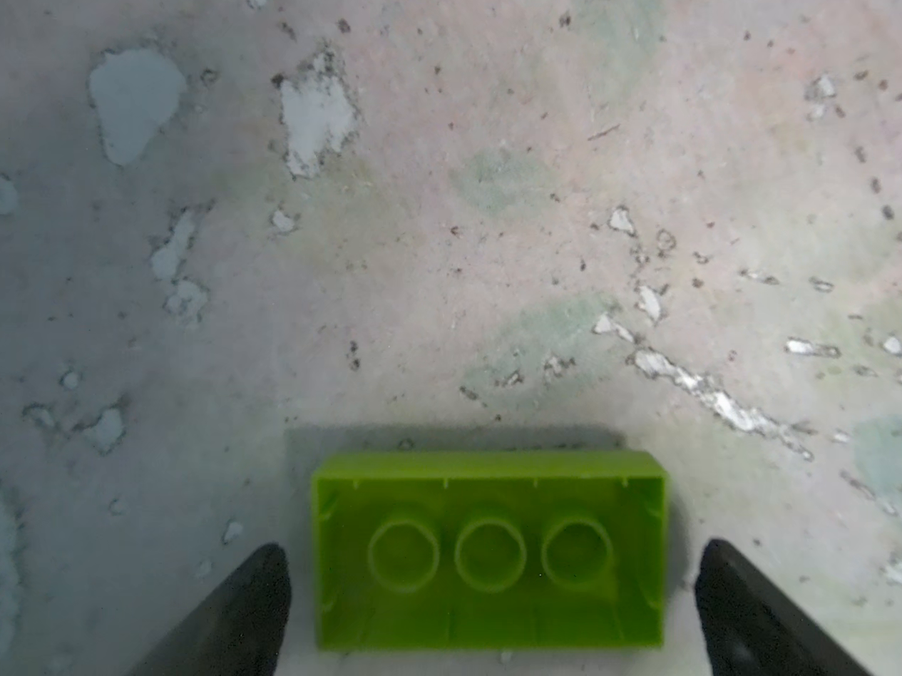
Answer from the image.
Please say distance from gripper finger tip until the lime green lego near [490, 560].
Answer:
5 mm
